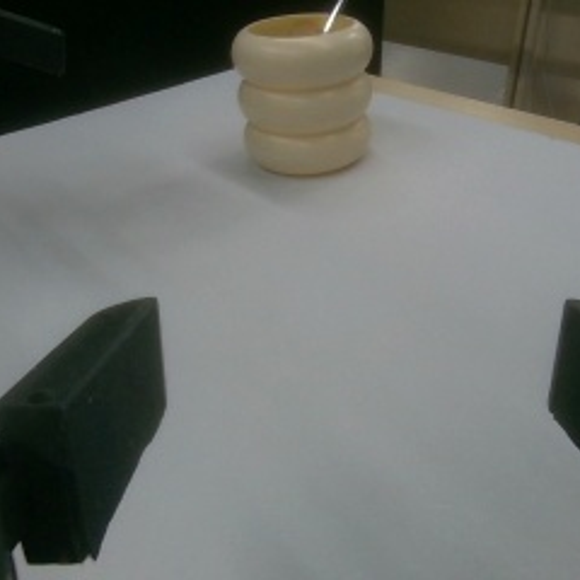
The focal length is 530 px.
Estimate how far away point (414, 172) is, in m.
0.404
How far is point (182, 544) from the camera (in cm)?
18.6
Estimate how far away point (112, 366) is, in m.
0.077
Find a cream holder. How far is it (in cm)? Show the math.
Position in the image: (308, 90)
Opposite edges: (240, 95), (370, 95)
Apparent size = 370 - 240 = 130 px
Real size ≈ 9.8 cm
Depth = focal length · real size / apparent size = 530 · 9.8 / 130 = 40.0 cm
